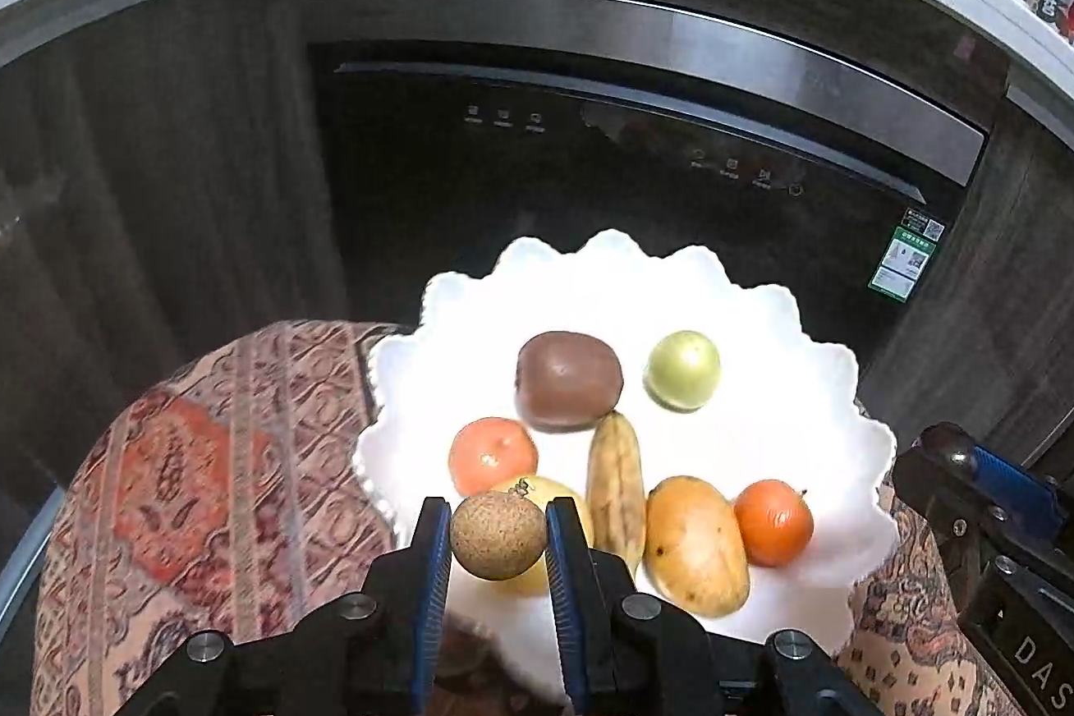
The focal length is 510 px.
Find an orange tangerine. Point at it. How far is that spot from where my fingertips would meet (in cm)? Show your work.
Where the fingertips would meet: pixel (494, 516), depth: about 13.1 cm
Orange tangerine: pixel (493, 455), depth: about 24.3 cm
Ahead = object depth - fingertip depth = 24.3 - 13.1 = 11.2 cm
Right of the fingertips: about 0.0 cm
Down from the fingertips: about -0.1 cm
Distance = sqrt(ahead^2 + right^2 + down^2) = sqrt(11.2^2 + 0.0^2 + (-0.1)^2) = 11.2 cm
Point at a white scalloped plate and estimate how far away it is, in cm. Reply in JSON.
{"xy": [791, 352], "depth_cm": 28.4}
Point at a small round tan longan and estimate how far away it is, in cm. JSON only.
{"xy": [497, 534], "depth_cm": 11.2}
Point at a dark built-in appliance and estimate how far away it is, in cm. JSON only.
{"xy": [627, 188], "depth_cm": 38.9}
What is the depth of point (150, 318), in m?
0.378
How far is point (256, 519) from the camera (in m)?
0.260
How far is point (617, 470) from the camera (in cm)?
24.8
